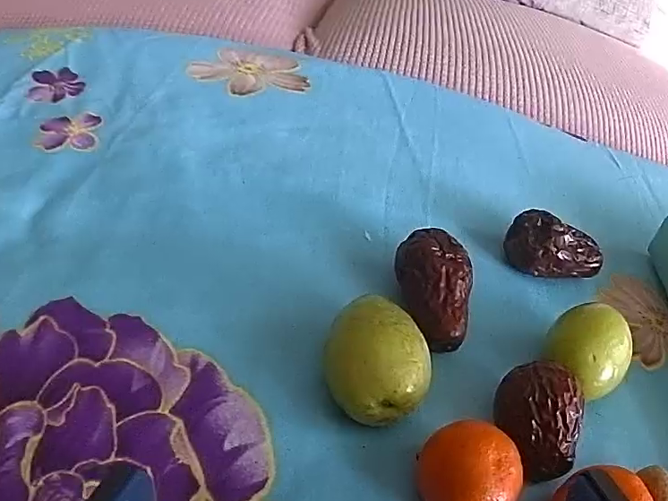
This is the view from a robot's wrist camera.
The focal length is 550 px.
Operator: A point further along the ray from the large green fruit seen at [378, 355] past the smaller green fruit seen at [592, 339] lies on which side of the smaller green fruit seen at [592, 339], left or right?
Robot: right
Operator: Measuring horizontal pixel position from the image's left edge, is the smaller green fruit seen at [592, 339] farther from that edge than the large green fruit seen at [378, 355]?
Robot: yes
Operator: Say the orange seen at [467, 464] is blown rightward. Does it drift toward the middle or the edge of the image?
Robot: the edge
Operator: In a per-half count of items, which half's total, right or left, does the blue floral cloth seen at [59, 254] not add to?
Robot: right
Operator: Rotating the picture 90 degrees counterclockwise, which would sit farther right, the smaller green fruit seen at [592, 339] or the orange seen at [467, 464]?
Robot: the orange
